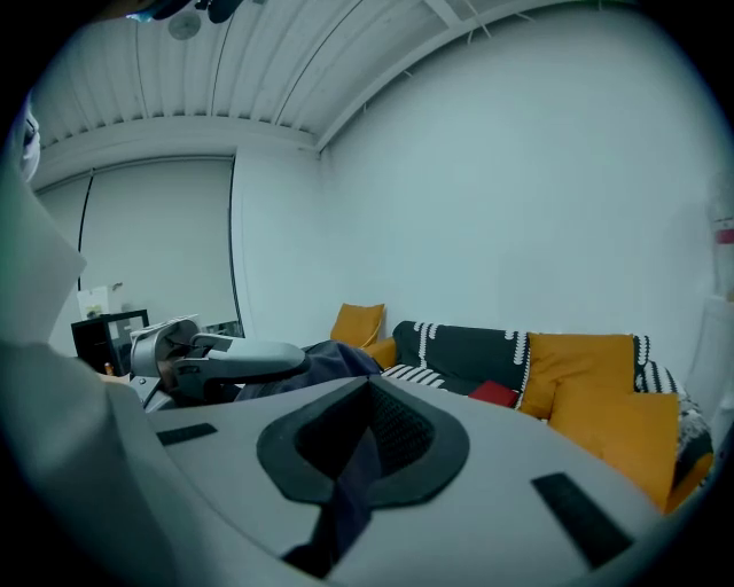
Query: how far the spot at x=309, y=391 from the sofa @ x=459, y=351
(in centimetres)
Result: Close to 110.2 centimetres.
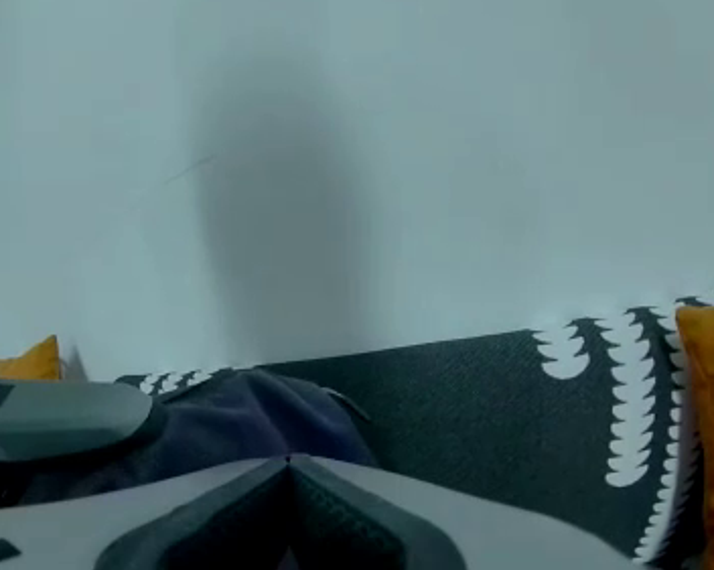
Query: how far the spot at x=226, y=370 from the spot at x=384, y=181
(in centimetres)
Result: Close to 34.6 centimetres.
